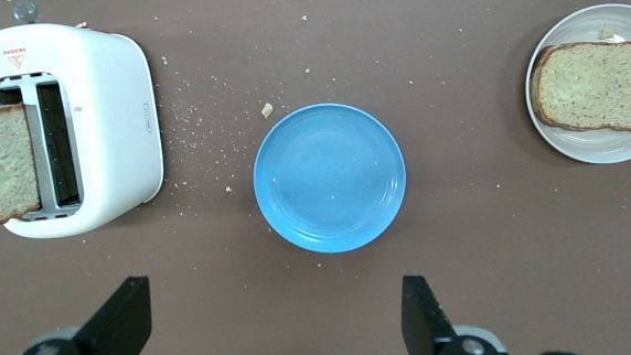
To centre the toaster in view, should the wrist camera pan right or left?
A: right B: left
B: left
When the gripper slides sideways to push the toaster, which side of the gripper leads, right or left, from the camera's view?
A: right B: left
B: left
